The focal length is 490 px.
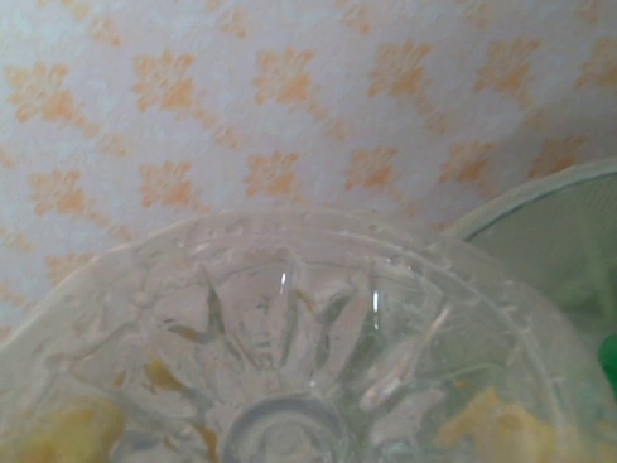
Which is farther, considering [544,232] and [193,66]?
[193,66]

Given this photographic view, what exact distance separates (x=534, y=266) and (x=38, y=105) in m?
0.370

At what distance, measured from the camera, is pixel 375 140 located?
44.5 cm

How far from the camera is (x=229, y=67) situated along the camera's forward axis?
0.382 meters

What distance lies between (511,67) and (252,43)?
219mm

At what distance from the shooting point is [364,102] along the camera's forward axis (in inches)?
16.51

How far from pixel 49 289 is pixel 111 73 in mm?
247

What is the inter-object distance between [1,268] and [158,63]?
0.264 m

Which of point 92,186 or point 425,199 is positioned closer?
point 92,186

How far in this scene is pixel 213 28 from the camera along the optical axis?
14.22 inches

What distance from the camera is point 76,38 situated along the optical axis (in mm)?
349

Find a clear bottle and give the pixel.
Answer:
(270, 415)

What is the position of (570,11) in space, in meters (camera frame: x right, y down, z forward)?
(0.210, -0.176, 0.395)

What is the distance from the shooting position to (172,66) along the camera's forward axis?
1.227 feet

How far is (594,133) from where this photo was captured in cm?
47.5

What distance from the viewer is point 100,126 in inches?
15.56

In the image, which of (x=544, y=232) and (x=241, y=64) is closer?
(x=544, y=232)

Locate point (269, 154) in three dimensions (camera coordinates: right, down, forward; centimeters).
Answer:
(-3.5, -6.8, 43.7)
